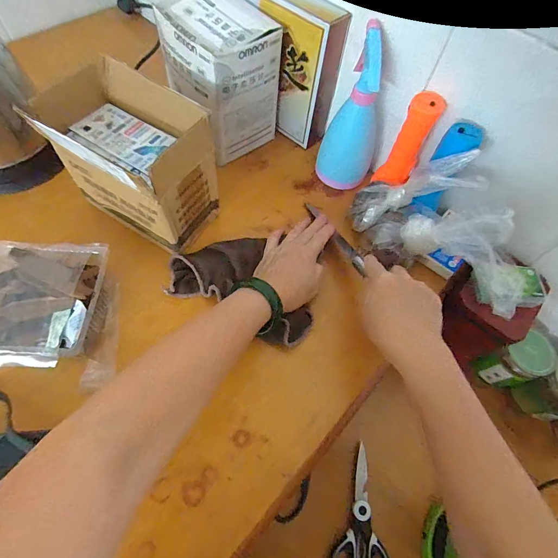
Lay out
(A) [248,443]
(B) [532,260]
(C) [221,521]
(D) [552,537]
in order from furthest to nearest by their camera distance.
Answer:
(B) [532,260] > (A) [248,443] > (C) [221,521] > (D) [552,537]

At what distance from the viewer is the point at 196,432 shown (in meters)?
0.37

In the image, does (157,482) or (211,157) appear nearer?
(157,482)

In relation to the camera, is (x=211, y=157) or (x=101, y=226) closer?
(x=211, y=157)

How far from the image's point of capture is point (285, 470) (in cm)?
35.7

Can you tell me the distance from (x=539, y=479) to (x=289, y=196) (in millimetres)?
628

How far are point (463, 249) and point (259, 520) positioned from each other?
1.206 feet

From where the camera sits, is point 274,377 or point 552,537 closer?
point 552,537

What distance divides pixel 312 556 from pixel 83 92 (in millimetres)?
665

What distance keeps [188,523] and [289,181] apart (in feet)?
1.54

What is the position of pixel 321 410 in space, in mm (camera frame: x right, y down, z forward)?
(48, 149, 388)

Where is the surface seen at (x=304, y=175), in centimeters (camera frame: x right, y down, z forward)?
(4.2, -17.2, 57.1)

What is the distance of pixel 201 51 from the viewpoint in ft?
1.37

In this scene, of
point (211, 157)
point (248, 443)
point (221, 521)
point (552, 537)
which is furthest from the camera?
point (211, 157)

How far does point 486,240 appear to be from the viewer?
1.280 feet

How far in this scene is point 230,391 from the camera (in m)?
0.39

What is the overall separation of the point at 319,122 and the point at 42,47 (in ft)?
1.97

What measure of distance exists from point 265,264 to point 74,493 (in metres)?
0.30

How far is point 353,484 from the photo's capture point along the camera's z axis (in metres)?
0.50

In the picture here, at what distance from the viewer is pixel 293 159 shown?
23.03 inches

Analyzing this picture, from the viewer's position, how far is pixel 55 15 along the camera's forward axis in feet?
2.45

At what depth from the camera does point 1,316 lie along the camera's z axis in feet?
1.20

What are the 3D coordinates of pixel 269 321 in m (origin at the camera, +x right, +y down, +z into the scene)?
(-0.011, 0.049, 0.394)
